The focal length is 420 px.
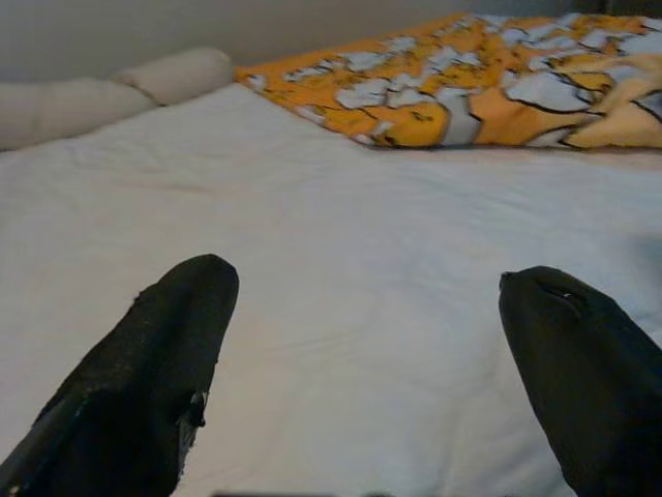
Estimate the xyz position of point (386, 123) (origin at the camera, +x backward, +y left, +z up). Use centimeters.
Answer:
(-67.2, -8.5, 20.0)

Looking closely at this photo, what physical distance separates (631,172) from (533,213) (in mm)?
147

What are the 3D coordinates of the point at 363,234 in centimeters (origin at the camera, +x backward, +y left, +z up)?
(-49.9, -3.6, 1.7)

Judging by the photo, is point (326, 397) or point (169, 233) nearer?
point (326, 397)

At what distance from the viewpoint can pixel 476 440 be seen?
1.017 ft

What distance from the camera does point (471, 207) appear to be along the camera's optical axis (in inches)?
19.94

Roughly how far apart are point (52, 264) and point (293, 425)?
0.425 meters

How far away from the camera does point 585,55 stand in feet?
2.791

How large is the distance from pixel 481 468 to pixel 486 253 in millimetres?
214

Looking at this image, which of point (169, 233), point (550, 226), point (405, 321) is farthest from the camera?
point (169, 233)

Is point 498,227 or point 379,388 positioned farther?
point 498,227

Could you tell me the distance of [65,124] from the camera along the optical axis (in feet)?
3.233

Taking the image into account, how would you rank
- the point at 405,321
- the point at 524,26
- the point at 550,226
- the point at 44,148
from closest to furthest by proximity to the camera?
the point at 405,321 → the point at 550,226 → the point at 44,148 → the point at 524,26

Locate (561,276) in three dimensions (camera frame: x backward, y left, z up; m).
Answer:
(-0.085, -0.047, -0.006)

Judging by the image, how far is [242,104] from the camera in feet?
3.209

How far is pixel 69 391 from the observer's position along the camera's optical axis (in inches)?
2.25

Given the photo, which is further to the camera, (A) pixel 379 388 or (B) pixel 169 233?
(B) pixel 169 233

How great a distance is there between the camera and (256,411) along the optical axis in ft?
1.108

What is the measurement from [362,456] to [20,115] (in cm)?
107.2

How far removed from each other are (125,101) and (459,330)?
1014mm

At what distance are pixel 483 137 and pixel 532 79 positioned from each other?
11.3cm

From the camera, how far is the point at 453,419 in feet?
1.046

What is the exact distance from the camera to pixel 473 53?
100.9 centimetres
